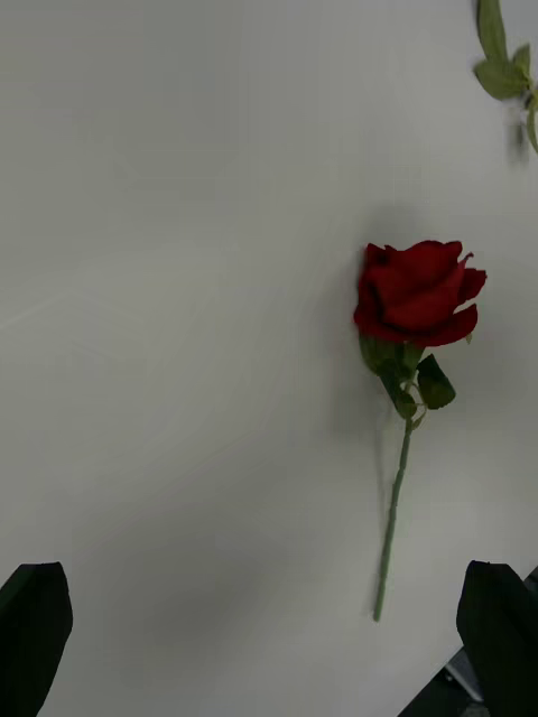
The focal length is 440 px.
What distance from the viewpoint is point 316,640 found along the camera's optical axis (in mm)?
333

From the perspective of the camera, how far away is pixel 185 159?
0.26 meters

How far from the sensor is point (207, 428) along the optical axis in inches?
10.94

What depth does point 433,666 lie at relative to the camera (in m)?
0.41

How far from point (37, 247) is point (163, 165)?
0.09 m

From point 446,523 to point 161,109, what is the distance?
40.7 centimetres

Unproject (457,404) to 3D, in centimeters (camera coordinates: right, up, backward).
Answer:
(17.7, -4.3, -40.6)

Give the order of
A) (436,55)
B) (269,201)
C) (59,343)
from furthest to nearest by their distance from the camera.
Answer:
(436,55), (269,201), (59,343)

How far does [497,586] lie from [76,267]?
229 mm

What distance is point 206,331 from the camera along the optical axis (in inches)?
10.81

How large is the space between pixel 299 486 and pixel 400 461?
0.10m

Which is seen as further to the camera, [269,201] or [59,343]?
[269,201]

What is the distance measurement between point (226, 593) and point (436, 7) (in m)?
0.49

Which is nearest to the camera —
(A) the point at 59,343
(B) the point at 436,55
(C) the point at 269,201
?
(A) the point at 59,343

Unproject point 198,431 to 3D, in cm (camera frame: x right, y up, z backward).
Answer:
(-4.2, -4.6, -27.5)

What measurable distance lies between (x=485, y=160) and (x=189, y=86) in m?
0.29

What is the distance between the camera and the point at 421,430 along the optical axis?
382 millimetres

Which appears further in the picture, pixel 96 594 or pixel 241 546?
pixel 241 546

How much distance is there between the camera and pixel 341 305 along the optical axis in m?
0.33

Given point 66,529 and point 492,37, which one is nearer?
point 66,529

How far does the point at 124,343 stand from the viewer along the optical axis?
0.817ft

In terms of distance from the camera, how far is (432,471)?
392mm

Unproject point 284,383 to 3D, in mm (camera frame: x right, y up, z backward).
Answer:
(12, -17, -306)
